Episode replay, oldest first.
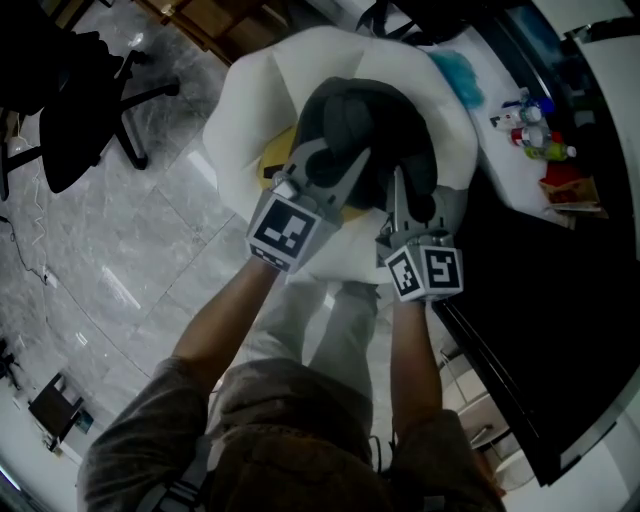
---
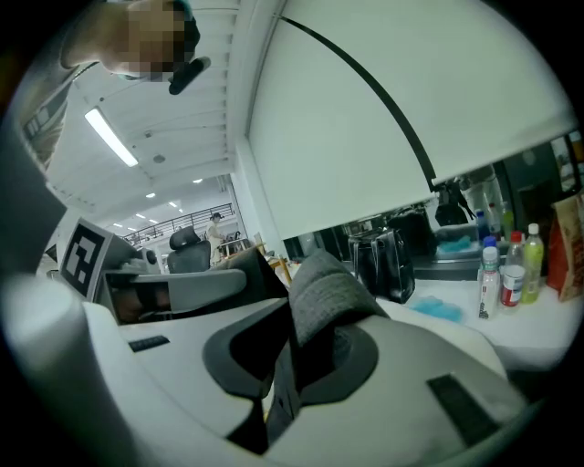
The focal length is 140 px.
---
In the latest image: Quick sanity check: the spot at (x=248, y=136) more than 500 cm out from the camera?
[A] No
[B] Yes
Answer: [A] No
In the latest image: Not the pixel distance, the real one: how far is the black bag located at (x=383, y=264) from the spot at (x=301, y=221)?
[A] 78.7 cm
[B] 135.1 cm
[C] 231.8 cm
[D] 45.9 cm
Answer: [A] 78.7 cm
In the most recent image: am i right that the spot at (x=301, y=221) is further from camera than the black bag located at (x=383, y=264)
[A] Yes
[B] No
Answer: [A] Yes
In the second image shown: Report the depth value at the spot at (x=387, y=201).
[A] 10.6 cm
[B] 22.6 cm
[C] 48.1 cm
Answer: [C] 48.1 cm
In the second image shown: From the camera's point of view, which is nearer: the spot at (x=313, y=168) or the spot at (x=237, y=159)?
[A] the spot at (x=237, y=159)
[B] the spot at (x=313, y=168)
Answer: [B] the spot at (x=313, y=168)
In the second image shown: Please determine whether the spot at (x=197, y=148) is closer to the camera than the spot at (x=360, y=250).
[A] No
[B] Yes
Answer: [A] No
